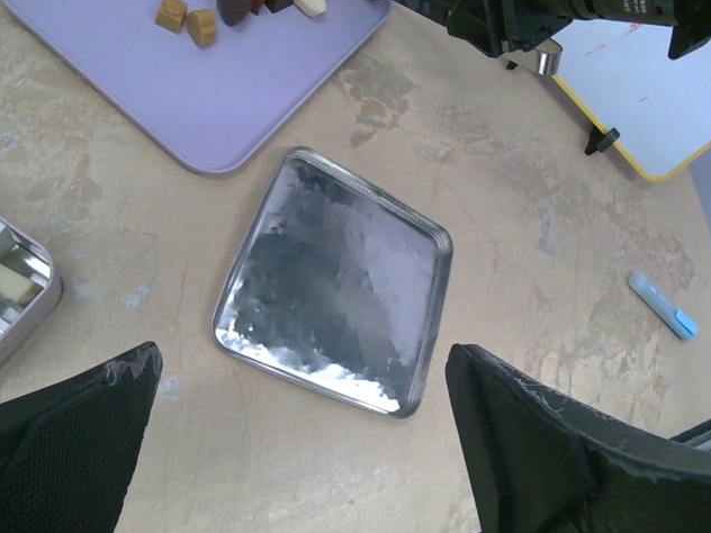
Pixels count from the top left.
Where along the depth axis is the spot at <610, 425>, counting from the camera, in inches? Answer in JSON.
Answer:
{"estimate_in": 3.5}
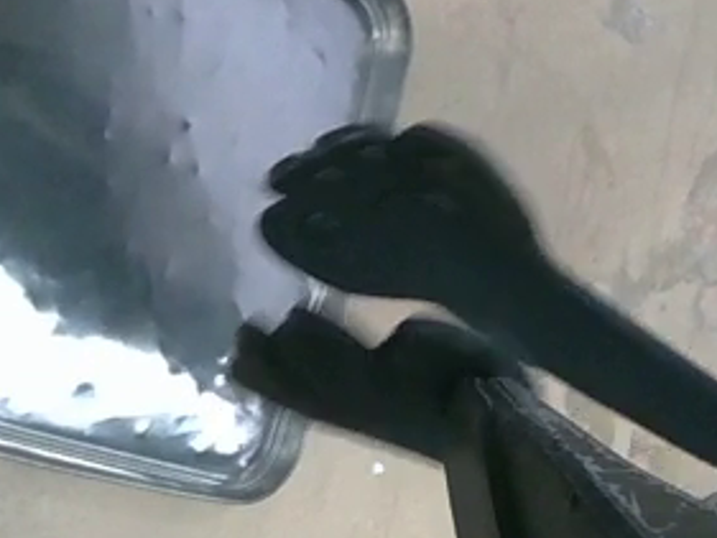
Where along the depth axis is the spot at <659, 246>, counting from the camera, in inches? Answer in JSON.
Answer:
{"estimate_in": 20.8}
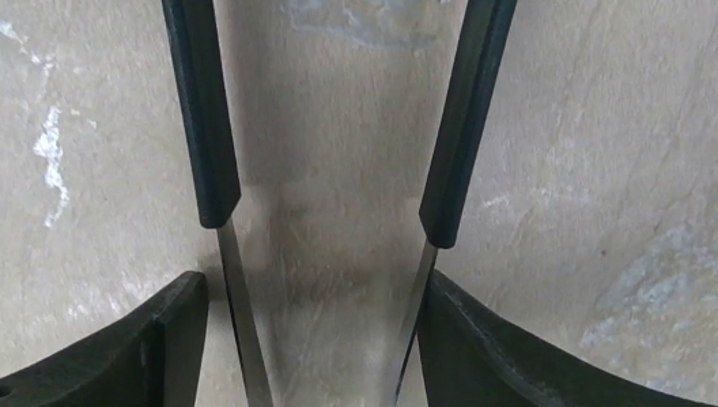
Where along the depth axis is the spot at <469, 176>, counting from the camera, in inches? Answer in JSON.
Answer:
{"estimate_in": 5.4}
